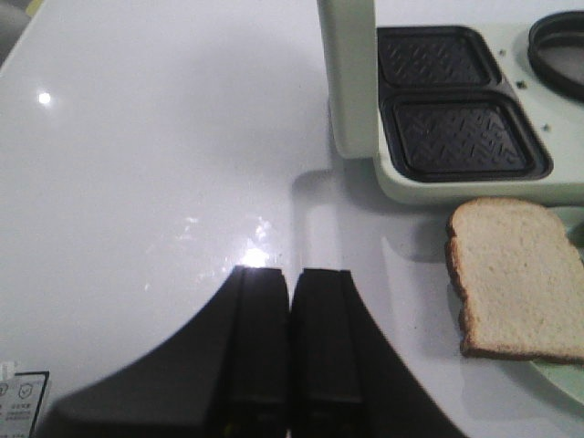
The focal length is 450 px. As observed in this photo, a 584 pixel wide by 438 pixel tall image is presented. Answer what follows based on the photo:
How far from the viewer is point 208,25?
0.641 metres

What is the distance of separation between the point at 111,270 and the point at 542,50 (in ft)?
1.613

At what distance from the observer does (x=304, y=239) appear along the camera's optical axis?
1.335ft

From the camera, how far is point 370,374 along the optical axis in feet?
0.254

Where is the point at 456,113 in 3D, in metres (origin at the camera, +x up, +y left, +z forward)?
(0.082, -0.158, 0.433)

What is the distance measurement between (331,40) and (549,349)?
24.8 cm

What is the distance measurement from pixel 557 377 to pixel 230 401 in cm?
33.3

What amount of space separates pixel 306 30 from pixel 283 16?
0.049m

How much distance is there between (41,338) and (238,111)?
301 millimetres

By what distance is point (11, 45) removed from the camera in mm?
640

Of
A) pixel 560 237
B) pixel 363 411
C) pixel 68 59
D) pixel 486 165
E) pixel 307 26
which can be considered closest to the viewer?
pixel 363 411

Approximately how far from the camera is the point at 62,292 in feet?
1.229

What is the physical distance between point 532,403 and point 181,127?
415 millimetres

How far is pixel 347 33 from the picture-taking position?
261 mm

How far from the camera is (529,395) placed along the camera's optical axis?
0.324 m

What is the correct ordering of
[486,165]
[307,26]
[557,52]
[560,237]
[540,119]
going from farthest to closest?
1. [307,26]
2. [557,52]
3. [540,119]
4. [486,165]
5. [560,237]

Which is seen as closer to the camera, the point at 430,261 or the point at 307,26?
the point at 430,261

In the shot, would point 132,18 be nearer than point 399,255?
No

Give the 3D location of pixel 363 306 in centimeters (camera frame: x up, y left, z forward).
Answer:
(-2.4, -1.6, 9.9)

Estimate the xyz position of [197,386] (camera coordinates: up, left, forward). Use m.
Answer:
(-0.029, 0.015, 0.069)

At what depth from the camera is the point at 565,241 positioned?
0.359m

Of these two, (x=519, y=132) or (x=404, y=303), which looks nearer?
(x=404, y=303)

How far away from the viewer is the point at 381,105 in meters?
0.434
